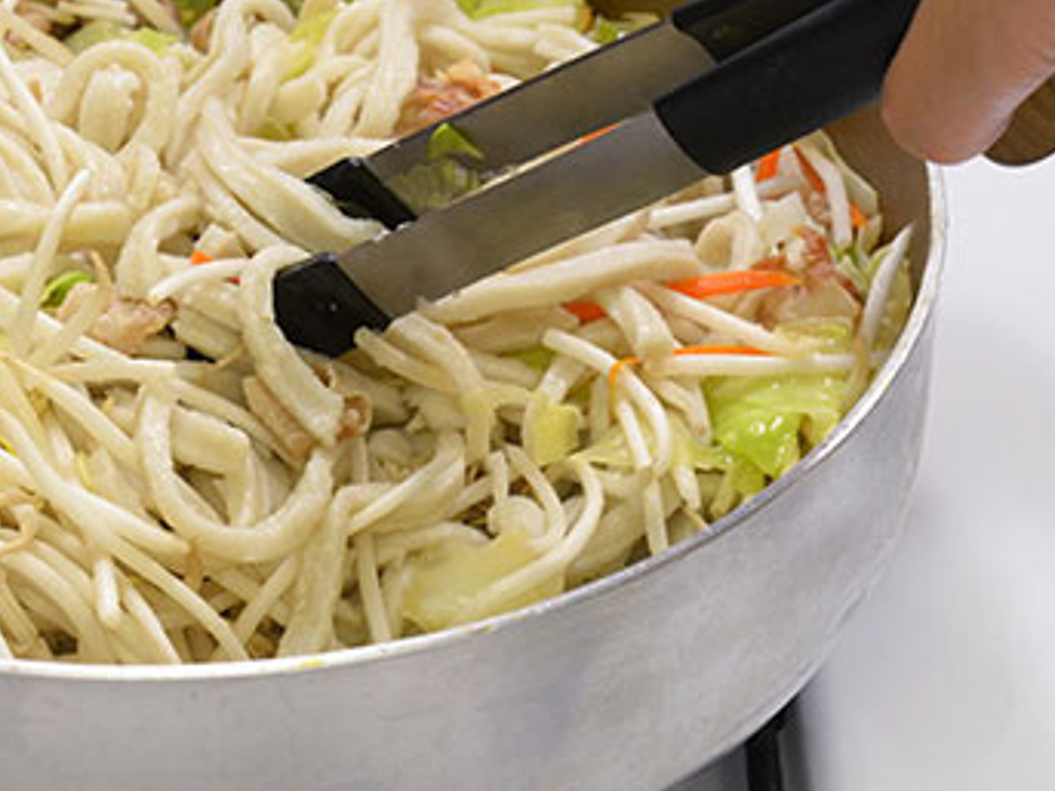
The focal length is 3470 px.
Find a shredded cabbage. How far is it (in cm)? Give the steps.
Pixel: (773, 417)
Edge pixels: (712, 423), (850, 401)
Apparent size = √((850 − 712)² + (423 − 401)²) = 140 px
Physical size ≈ 2.7 cm
Depth = focal length × physical size / apparent size = 3470 × 2.7 / 140 = 66.9 cm
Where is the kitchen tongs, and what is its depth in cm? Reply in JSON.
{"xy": [619, 127], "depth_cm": 62.6}
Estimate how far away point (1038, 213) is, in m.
0.77
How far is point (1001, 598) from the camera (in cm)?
69.4
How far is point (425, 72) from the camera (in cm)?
75.5
